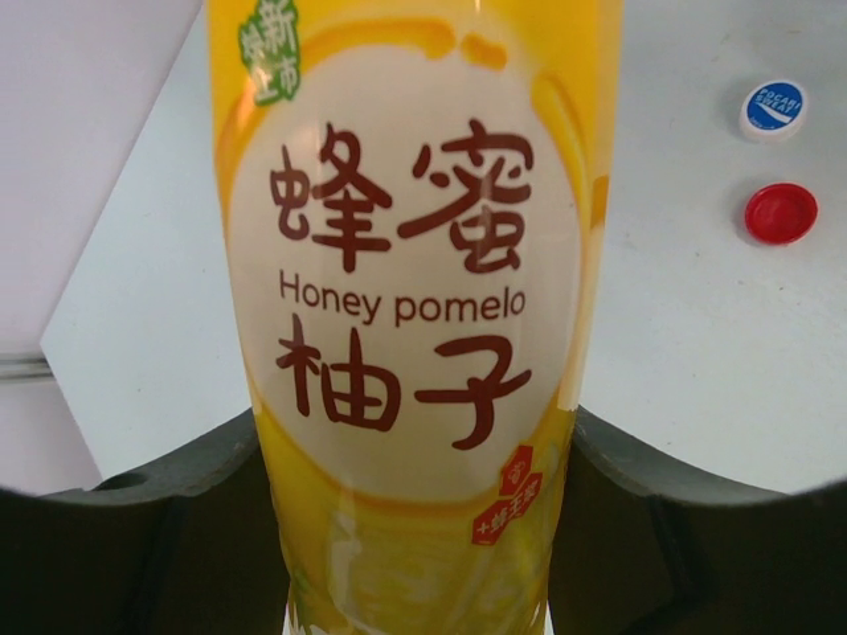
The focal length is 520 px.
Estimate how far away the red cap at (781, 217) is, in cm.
26.9
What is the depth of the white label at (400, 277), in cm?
6.8
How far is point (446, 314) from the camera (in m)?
0.066
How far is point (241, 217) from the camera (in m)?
0.068
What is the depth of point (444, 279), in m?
0.064
